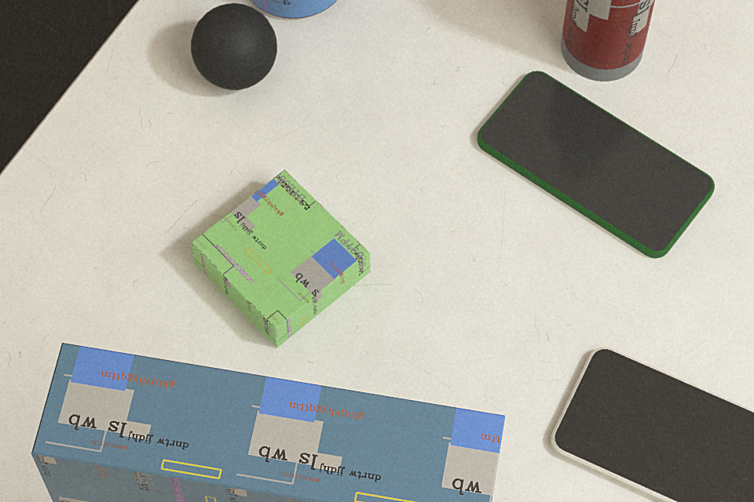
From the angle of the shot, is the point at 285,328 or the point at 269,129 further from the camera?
the point at 269,129

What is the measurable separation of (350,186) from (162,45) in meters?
0.167

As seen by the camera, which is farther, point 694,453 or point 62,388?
point 694,453

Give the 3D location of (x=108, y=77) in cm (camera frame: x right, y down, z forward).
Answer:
(-17.9, -11.6, 127.8)

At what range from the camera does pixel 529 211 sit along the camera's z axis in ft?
4.042

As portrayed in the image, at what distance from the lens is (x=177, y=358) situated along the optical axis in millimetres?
1185

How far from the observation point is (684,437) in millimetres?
1152

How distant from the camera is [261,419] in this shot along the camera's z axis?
830 millimetres

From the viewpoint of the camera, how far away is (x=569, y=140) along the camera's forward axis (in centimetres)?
124.6

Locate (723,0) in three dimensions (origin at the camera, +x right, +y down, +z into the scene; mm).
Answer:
(237, -171, 1306)

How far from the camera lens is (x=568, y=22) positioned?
124.9 cm

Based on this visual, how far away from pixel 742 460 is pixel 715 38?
1.006ft

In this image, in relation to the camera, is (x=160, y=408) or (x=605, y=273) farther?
(x=605, y=273)

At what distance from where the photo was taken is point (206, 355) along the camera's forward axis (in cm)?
118.6

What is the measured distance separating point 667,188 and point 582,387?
15.2cm

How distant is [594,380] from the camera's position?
46.03 inches

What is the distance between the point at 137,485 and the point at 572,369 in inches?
16.27
